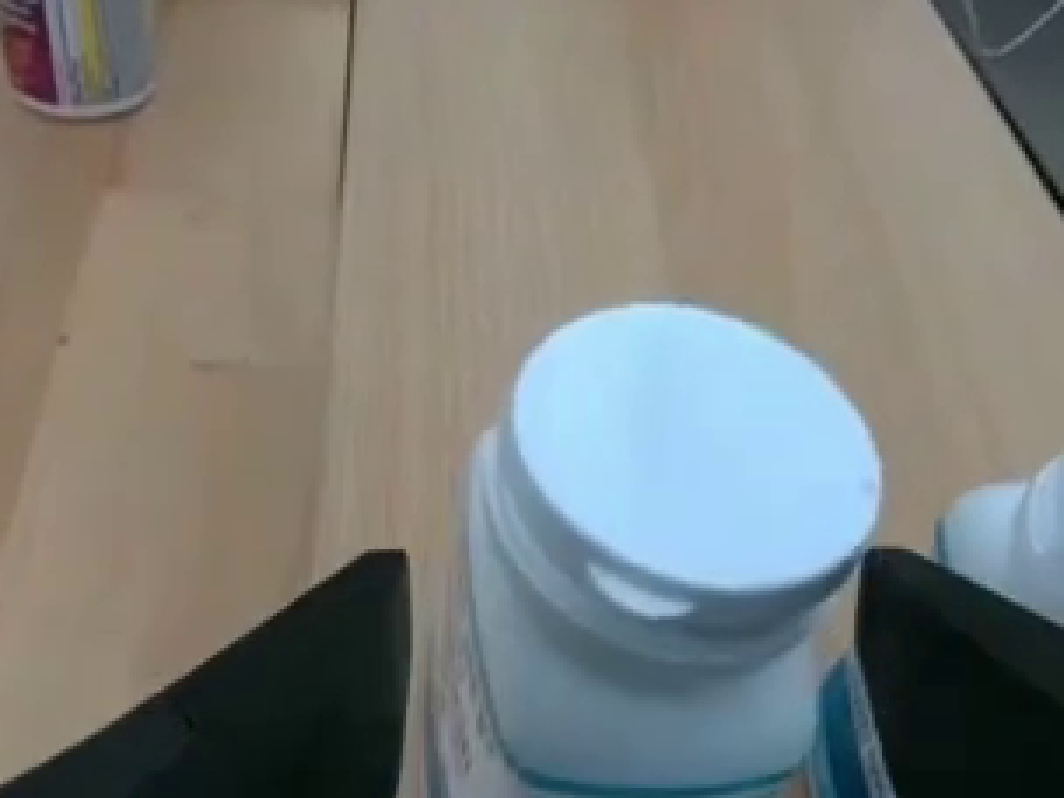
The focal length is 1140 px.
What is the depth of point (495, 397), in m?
0.230
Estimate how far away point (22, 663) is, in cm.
32.7
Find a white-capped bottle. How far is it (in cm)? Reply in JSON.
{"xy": [663, 635], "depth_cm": 10.1}
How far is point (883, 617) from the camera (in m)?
0.100
